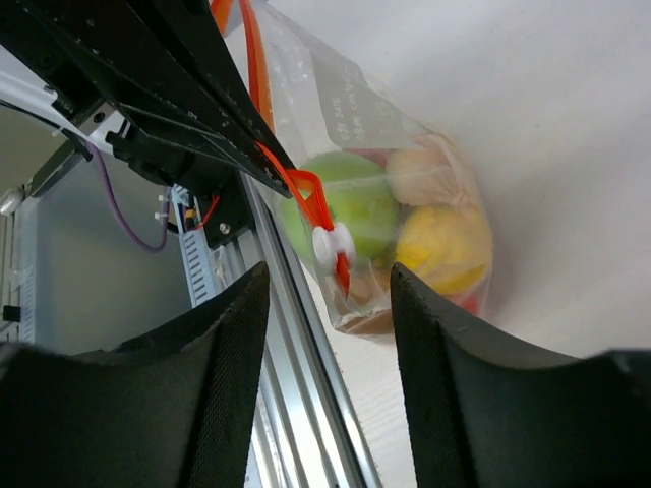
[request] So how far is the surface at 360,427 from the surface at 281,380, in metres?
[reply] 0.098 m.
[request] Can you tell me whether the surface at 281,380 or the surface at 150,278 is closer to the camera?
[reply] The surface at 281,380.
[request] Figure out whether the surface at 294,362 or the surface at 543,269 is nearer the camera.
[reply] The surface at 543,269.
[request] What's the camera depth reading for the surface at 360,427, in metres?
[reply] 0.356 m.
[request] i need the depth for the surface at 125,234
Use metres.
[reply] 0.616 m.
